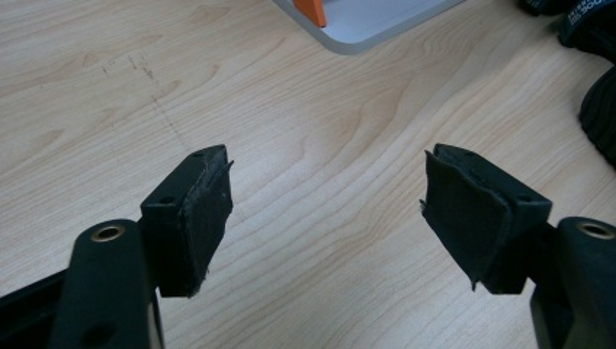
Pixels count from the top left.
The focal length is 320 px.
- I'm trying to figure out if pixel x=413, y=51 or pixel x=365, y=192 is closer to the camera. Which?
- pixel x=365, y=192
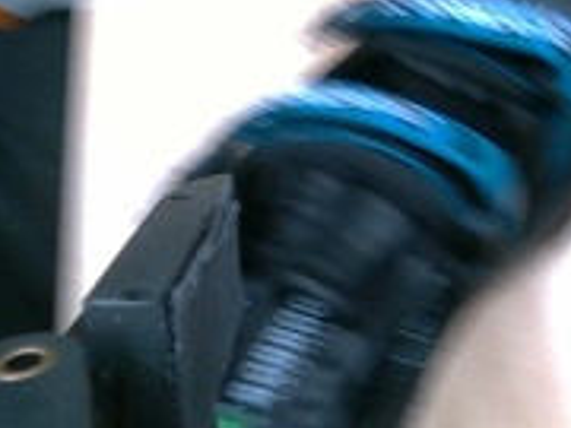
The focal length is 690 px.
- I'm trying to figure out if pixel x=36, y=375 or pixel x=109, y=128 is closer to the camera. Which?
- pixel x=36, y=375
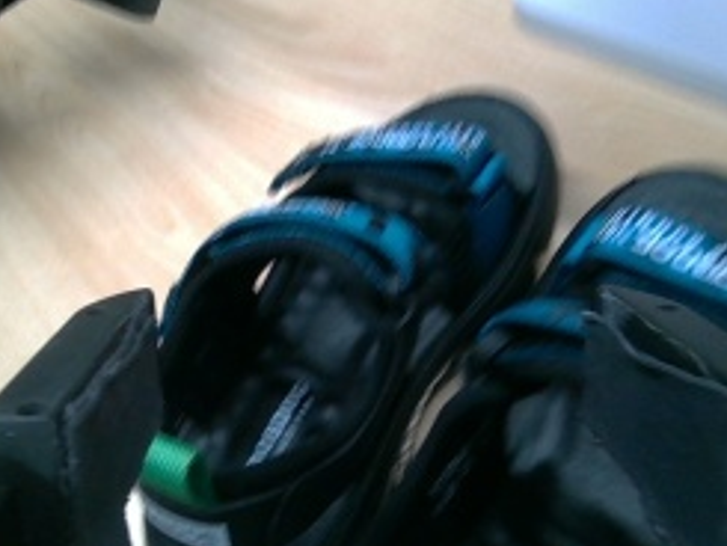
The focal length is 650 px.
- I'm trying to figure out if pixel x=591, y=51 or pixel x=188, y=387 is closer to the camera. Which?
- pixel x=188, y=387
